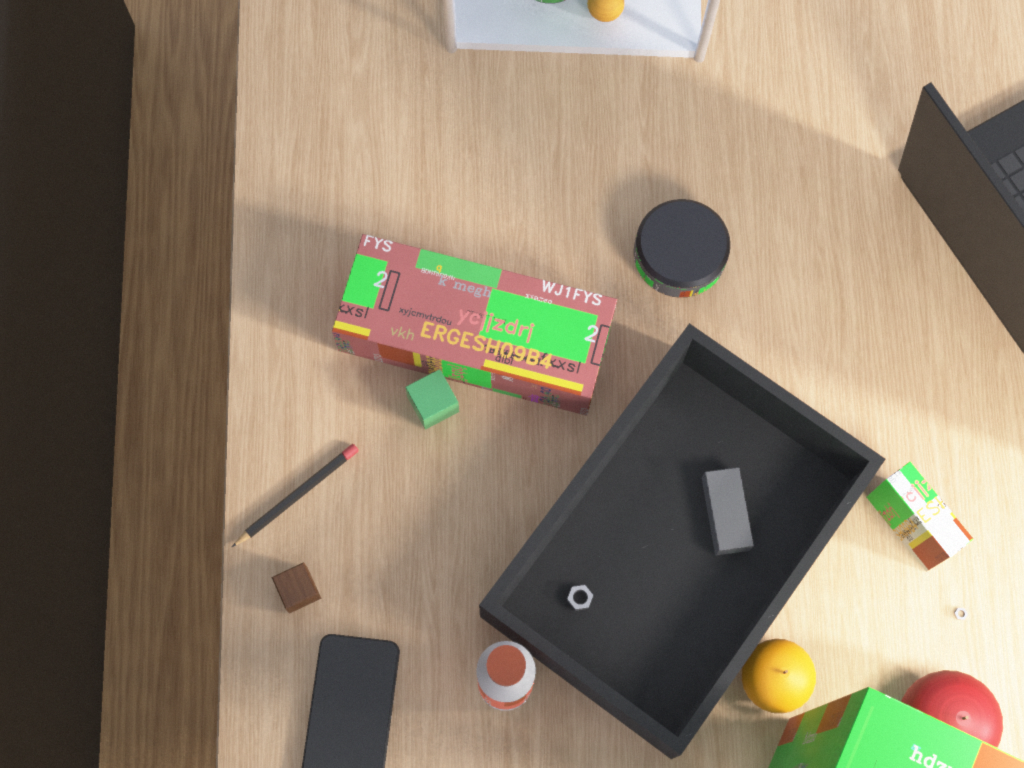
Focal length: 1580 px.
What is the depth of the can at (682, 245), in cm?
143.3
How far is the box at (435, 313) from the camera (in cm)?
136.6
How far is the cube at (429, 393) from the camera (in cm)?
137.8
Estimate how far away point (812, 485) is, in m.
1.39
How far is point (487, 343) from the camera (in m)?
1.36
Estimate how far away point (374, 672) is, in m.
1.34
